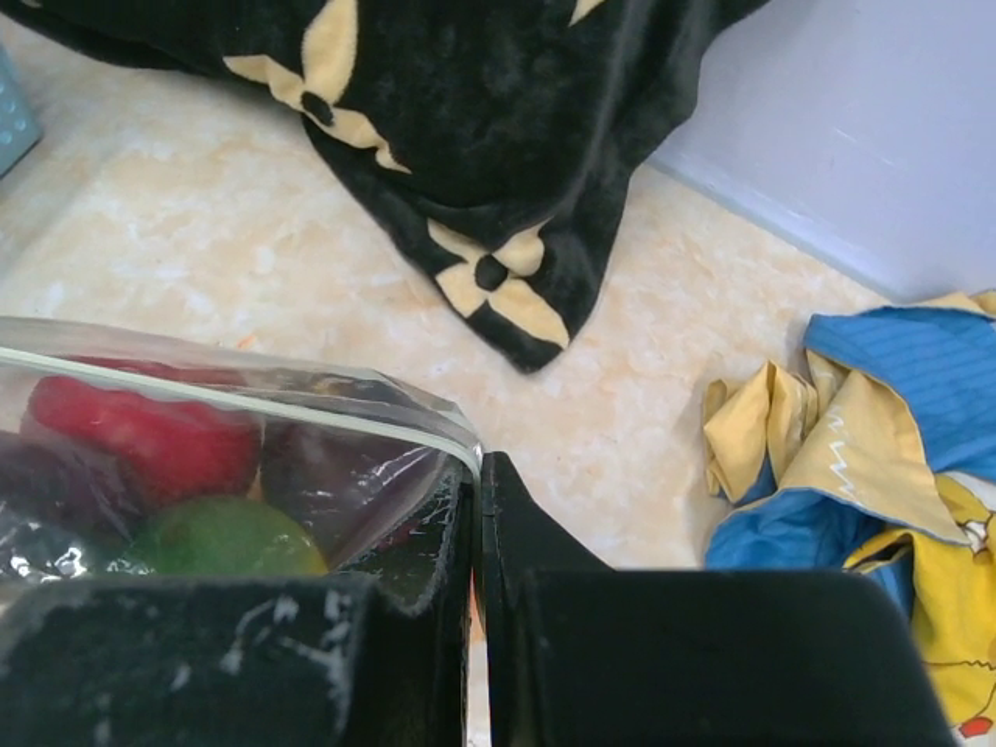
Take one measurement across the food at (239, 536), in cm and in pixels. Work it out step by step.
True span ≈ 5.1 cm
Opposite edges: (139, 536), (308, 536)
Apparent span = 308 - 139 = 169 px
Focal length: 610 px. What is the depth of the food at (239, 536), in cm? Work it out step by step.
Depth = focal length * true span / apparent span = 610 * 5.1 / 169 = 18.4 cm
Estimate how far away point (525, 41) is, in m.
0.365
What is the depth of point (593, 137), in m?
0.405
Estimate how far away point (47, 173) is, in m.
0.441
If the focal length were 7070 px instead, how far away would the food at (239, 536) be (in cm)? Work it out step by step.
Depth = focal length * true span / apparent span = 7070 * 5.1 / 169 = 213.4 cm
